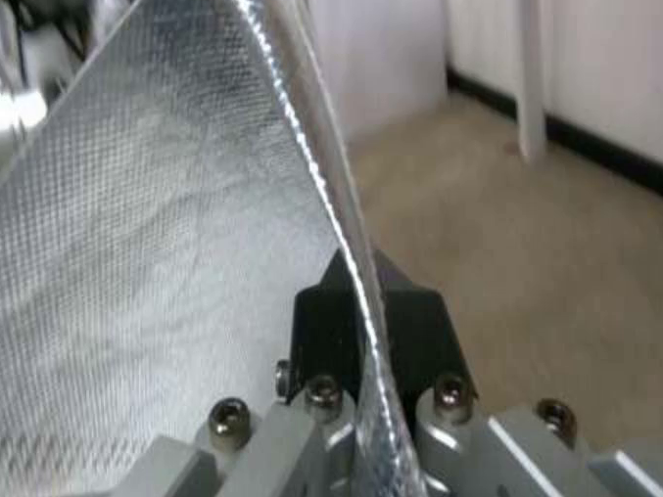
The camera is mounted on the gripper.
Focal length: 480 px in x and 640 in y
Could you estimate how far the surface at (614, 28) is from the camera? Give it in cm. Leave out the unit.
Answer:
88.6
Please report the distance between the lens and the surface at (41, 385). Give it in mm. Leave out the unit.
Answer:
161
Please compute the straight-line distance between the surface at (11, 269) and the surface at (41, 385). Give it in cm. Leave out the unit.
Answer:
3.2
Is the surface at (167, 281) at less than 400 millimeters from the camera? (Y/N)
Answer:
Y
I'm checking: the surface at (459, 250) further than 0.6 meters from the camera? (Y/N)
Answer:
Y
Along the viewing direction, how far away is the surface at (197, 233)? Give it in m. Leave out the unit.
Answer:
0.171
